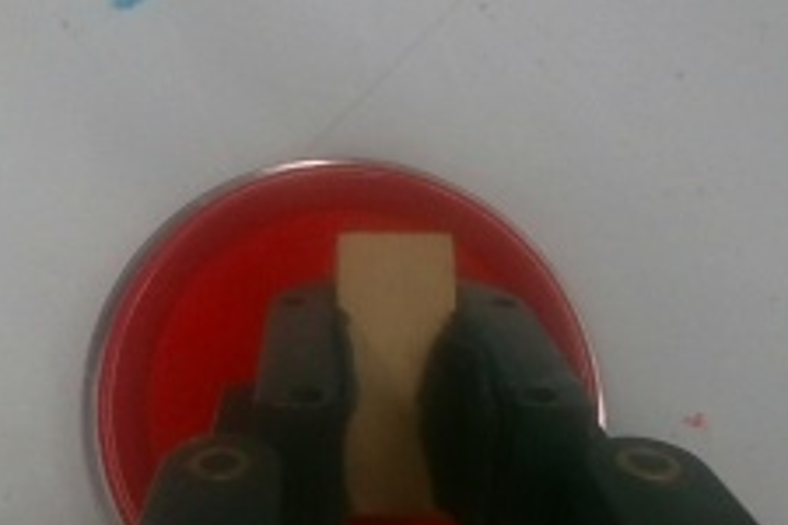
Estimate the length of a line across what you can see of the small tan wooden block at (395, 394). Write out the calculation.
True span ≈ 3.4 cm
Endpoints: (395, 236), (395, 512)
Apparent span = 512 − 236 = 276 px
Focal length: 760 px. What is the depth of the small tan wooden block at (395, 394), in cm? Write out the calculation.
Distance = focal length × true span / apparent span = 760 × 3.4 / 276 = 9.4 cm
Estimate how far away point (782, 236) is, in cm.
14.6
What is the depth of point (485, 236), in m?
0.122
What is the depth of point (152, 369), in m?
0.113
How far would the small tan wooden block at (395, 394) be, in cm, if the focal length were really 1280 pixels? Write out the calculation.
Distance = focal length × true span / apparent span = 1280 × 3.4 / 276 = 15.8 cm
